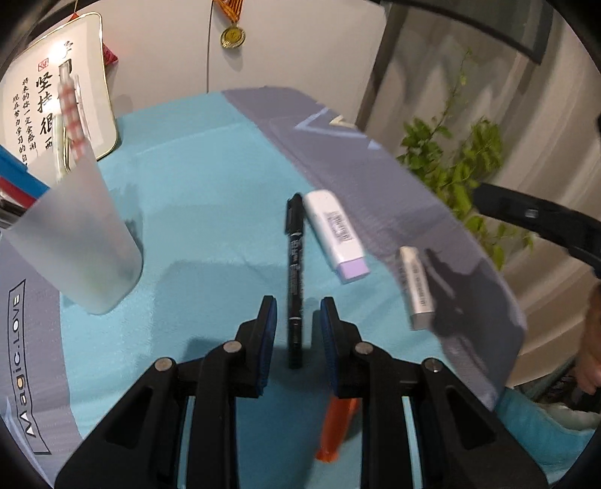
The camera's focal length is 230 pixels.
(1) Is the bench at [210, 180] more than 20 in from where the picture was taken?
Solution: Nope
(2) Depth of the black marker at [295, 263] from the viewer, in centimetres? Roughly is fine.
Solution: 15 cm
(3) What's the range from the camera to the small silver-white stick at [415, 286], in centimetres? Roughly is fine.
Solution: 15 cm
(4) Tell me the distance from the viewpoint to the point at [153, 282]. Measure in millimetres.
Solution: 132 mm
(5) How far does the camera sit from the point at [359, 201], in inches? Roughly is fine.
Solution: 8 in
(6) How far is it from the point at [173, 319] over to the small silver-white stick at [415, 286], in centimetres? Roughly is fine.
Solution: 17 cm
